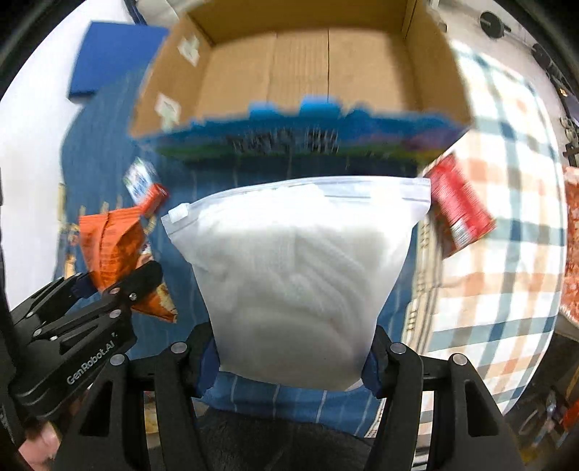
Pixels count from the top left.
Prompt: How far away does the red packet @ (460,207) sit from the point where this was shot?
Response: Around 21.2 cm.

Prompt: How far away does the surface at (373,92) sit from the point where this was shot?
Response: Around 24.2 cm.

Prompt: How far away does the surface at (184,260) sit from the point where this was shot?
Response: Around 32.8 cm.

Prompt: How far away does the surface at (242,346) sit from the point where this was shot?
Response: Around 9.2 cm.

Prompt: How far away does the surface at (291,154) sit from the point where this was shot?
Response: Around 26.3 cm.

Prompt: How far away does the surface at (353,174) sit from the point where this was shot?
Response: Around 25.9 cm.

